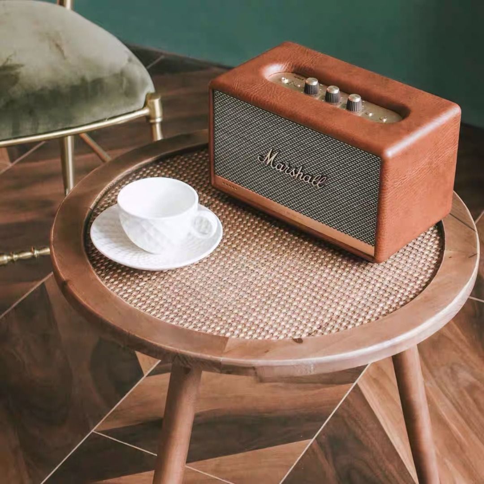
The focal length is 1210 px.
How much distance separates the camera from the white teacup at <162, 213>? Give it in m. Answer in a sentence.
Judging by eye, the white teacup at <162, 213> is 1.34 metres from the camera.
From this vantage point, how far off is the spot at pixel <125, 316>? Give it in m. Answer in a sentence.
Measured from the camera, the spot at pixel <125, 316> is 1.23 metres away.
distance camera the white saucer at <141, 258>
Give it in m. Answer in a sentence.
In this image, the depth of the white saucer at <141, 258> is roughly 1.29 metres.
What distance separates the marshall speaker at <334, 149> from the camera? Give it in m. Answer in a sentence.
The z-distance from the camera to the marshall speaker at <334, 149> is 1.27 metres.
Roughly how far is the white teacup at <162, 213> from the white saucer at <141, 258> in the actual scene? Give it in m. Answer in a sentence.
From the white teacup at <162, 213> to the white saucer at <141, 258> it is 0.07 metres.
